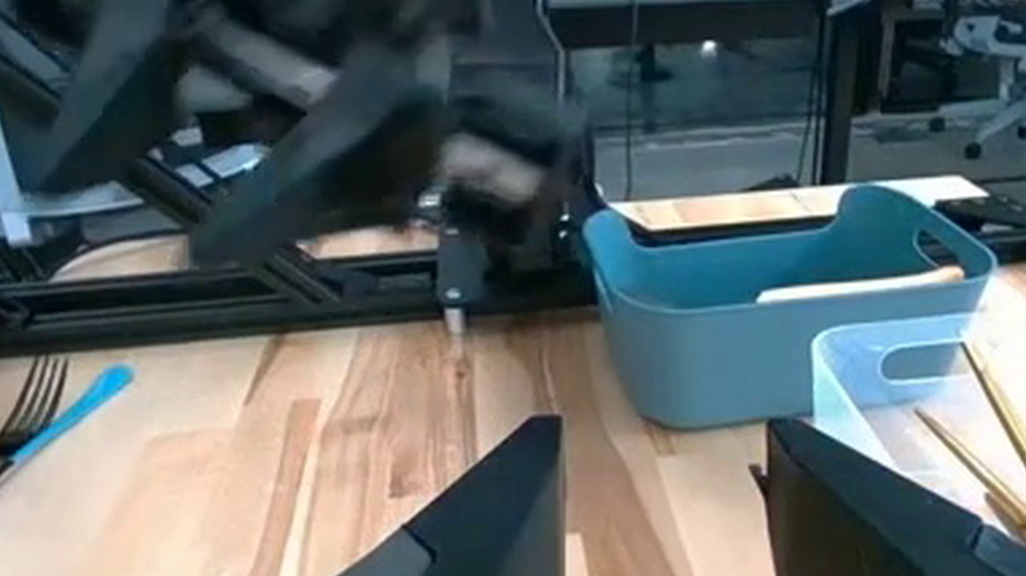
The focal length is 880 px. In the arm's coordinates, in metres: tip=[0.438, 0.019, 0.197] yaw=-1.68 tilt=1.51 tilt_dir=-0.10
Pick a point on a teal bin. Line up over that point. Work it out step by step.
Teal bin: at (712, 348)
Going straight down, the gripper lands: below the image
Error right in the image: about 0.041 m
Error up in the image: about 0.292 m
Image right, in the arm's axes = (cos(yaw), sin(yaw)) = (cos(-1.68), sin(-1.68)) = (-0.109, -0.994)
Image up, in the arm's axes = (-sin(yaw), cos(yaw)) = (0.994, -0.109)
Move = error right * image right + error up * image up = 0.041 * (-0.109, -0.994) + 0.292 * (0.994, -0.109) = (0.286, -0.073) m
Target = tip + move = (0.438, 0.019) + (0.286, -0.073) = (0.724, -0.054) m
Length of the move = sqrt(0.286^2 + (-0.073)^2) = 0.295 m
Lined up to begin with (within 0.02 m)? 0.295 >= 0.02, so no
